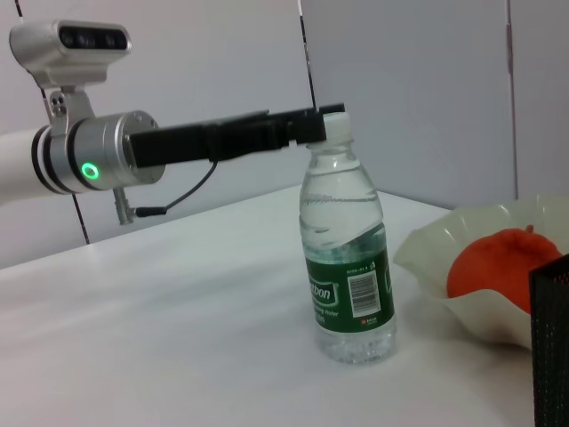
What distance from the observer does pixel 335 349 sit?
1.284ft

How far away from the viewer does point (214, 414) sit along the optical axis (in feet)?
1.20

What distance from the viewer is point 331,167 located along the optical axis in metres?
0.36

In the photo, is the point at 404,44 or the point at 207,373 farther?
the point at 404,44

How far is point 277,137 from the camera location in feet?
1.12

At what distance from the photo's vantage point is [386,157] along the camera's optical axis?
764 mm

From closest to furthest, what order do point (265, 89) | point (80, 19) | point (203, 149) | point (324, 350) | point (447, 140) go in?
1. point (203, 149)
2. point (324, 350)
3. point (447, 140)
4. point (80, 19)
5. point (265, 89)

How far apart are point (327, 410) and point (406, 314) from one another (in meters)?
0.13

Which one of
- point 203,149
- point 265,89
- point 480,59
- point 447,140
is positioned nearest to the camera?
point 203,149

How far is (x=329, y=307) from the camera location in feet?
1.24

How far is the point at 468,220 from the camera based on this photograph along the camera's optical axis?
0.49m

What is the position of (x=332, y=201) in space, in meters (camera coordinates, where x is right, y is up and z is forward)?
(0.028, 0.009, 0.357)

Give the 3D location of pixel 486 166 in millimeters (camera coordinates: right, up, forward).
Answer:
(219, 54, 603)

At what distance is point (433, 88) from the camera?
2.109ft

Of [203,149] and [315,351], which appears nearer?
[203,149]

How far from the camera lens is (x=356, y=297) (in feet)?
1.21

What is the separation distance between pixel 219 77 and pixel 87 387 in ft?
1.76

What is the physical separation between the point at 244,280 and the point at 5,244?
409mm

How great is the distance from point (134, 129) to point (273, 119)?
10.4cm

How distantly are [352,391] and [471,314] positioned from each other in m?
0.10

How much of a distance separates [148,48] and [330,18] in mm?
267

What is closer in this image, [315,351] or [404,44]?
[315,351]

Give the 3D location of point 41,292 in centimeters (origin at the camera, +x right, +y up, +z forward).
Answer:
(-29.1, -9.0, 63.6)
